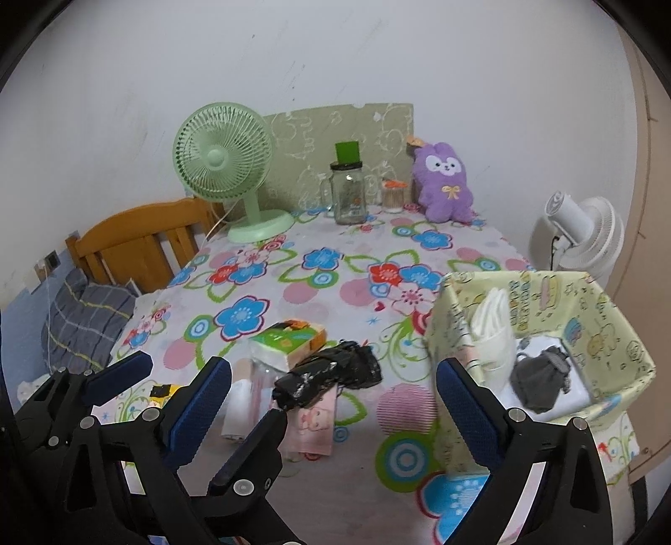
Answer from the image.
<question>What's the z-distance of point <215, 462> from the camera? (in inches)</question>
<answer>About 7.0 inches</answer>
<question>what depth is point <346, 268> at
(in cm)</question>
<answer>About 42.1 centimeters</answer>
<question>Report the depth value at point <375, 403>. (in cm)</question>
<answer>About 22.2 centimeters</answer>
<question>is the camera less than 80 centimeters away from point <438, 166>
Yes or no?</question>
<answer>Yes</answer>
